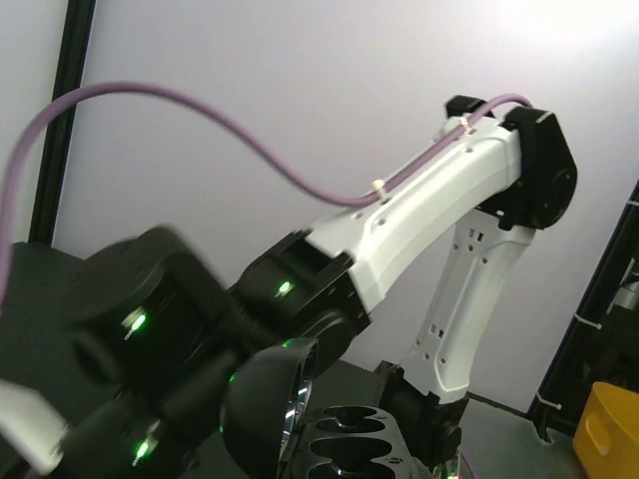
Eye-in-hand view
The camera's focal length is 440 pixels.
How much farther into the scene does the spot at pixel column 536, row 38 lie than the spot at pixel column 319, row 250?
359 millimeters
Report the depth value at the spot at pixel column 72, row 198.
857 millimeters
For this image, is the spot at pixel column 69, row 74 less than 530 millimeters away from the camera? Reply YES or NO.
NO
Is it more than 600 millimeters from the camera to the spot at pixel column 395, row 340? Reply YES or NO.
YES
Need the closer of the spot at pixel column 567, row 199 and the spot at pixel column 586, row 169 to the camera.
the spot at pixel column 567, row 199
